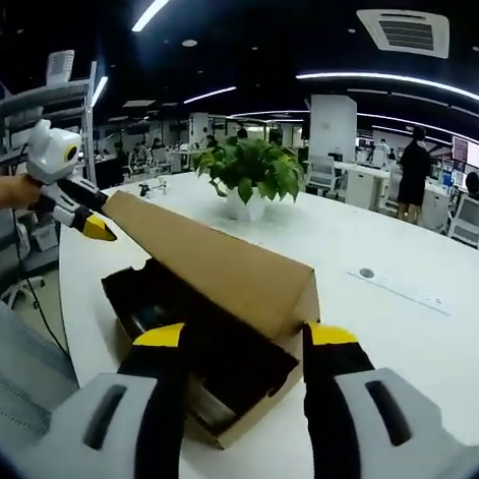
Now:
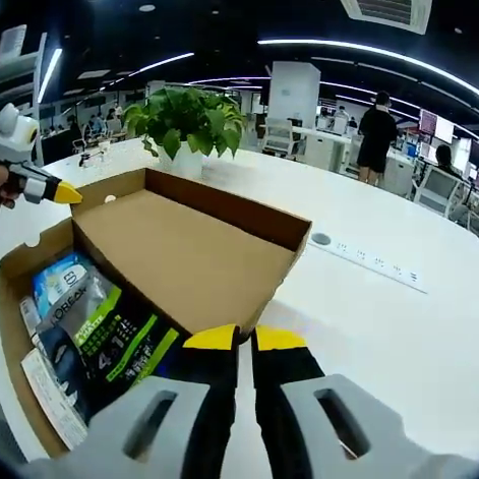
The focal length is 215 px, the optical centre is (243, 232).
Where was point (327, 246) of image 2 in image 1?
[371, 279]
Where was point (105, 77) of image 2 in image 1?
[150, 107]
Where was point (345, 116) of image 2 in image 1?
[383, 148]
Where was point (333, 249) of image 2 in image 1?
[375, 281]
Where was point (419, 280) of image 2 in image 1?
[443, 303]
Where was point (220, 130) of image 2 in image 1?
[283, 178]
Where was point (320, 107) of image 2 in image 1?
[359, 139]
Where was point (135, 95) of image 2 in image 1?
[178, 125]
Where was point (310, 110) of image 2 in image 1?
[349, 143]
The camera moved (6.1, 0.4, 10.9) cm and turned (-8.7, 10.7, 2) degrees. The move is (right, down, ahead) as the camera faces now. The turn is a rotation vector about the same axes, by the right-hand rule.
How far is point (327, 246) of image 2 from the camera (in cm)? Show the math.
In image 1: (371, 279)
Lens distortion: too large to triangulate
Estimated depth ≈ 38.8 cm
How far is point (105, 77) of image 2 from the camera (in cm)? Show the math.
In image 1: (150, 107)
Lens distortion: too large to triangulate
Estimated depth ≈ 406.7 cm
